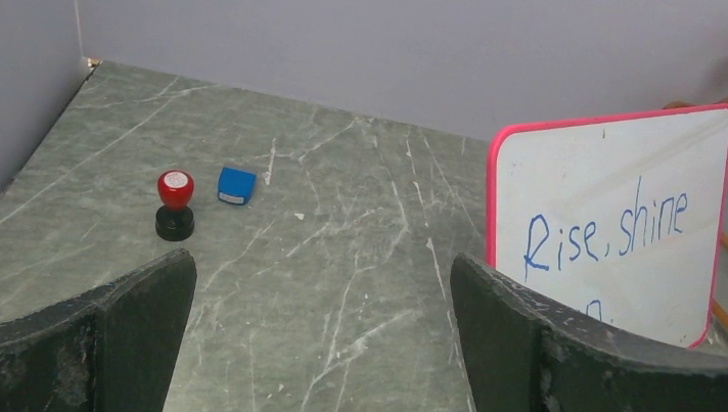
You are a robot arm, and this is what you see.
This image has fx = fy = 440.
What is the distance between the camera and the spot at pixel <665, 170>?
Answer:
457 millimeters
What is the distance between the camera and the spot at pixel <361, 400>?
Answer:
416 millimeters
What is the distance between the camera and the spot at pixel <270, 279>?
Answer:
479 millimeters
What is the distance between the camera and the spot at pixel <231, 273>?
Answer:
469 millimeters
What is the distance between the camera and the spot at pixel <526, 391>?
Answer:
91 millimeters
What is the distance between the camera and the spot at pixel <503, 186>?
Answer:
320 millimeters
